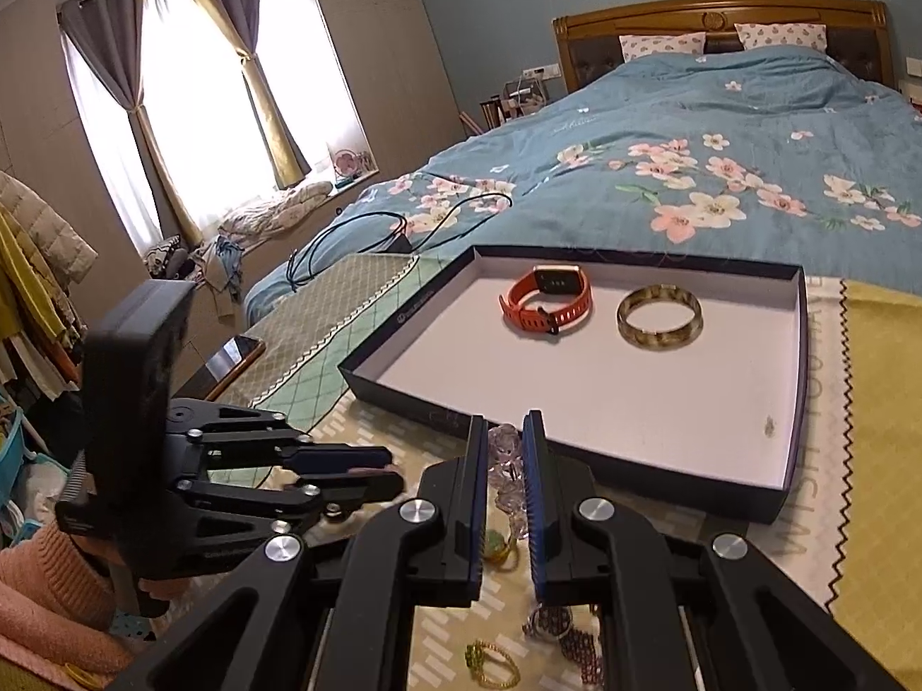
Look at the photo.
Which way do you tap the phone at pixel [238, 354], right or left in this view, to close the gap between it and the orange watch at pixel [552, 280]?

right

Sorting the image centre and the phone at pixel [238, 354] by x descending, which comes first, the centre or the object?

the centre

